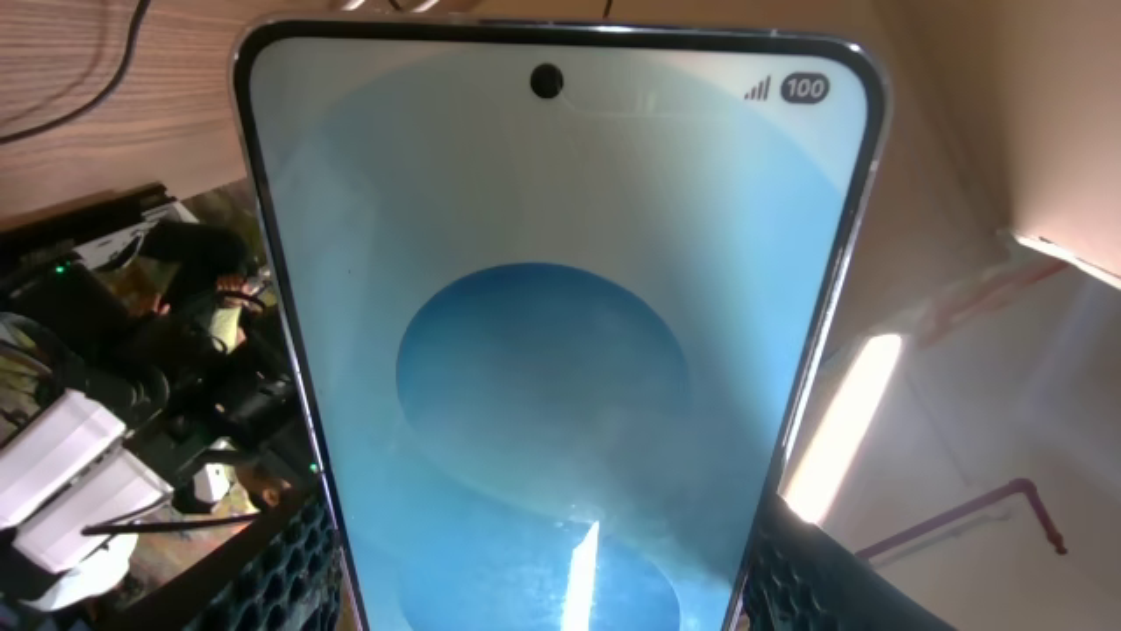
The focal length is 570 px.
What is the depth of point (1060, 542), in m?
2.184
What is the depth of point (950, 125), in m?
0.797
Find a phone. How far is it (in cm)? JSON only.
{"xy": [563, 193], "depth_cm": 6.6}
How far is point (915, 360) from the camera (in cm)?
250.4
